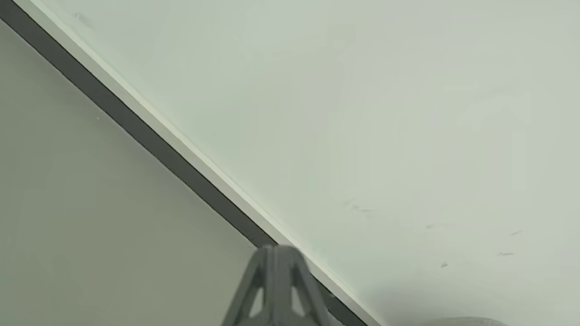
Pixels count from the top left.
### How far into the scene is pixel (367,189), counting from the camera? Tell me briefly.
The depth of pixel (367,189) is 71.5 centimeters.

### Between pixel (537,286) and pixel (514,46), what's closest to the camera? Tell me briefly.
Of pixel (537,286) and pixel (514,46), the lower depth value goes to pixel (514,46).

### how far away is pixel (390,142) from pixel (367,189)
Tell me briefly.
From pixel (367,189) to pixel (390,142) it is 8.7 centimeters.

